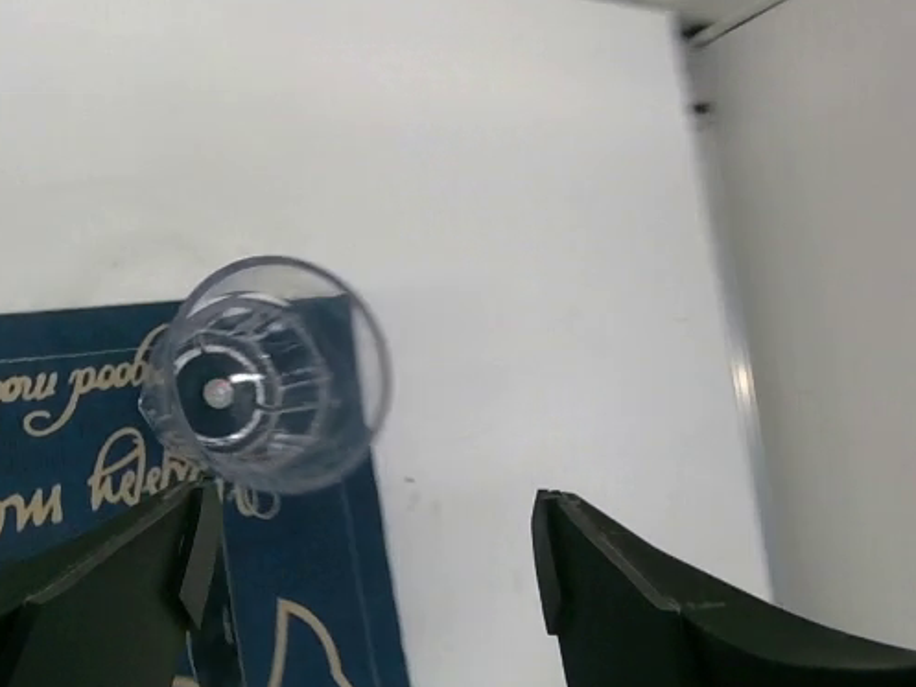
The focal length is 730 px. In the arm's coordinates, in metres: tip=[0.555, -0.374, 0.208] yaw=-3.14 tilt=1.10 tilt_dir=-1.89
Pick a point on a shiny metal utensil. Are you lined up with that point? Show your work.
Shiny metal utensil: at (212, 651)
Where the gripper would land, going straight down: (146, 506)
Gap right in the picture: about 0.032 m
Gap up in the picture: about -0.064 m
Picture right, in the arm's axes = (cos(yaw), sin(yaw)) = (cos(-3.14), sin(-3.14)) = (-1.000, -0.002)
Picture up, in the arm's axes = (-sin(yaw), cos(yaw)) = (0.002, -1.000)
Move = gap right * picture right + gap up * picture up = 0.032 * (-1.000, -0.002) + (-0.064) * (0.002, -1.000) = (-0.032, 0.064) m
Goal = tip + move = (0.555, -0.374) + (-0.032, 0.064) = (0.523, -0.310) m
Length of the move = sqrt((-0.032)^2 + 0.064^2) = 0.072 m
Lined up (within 0.02 m)? 0.072 >= 0.02, so no
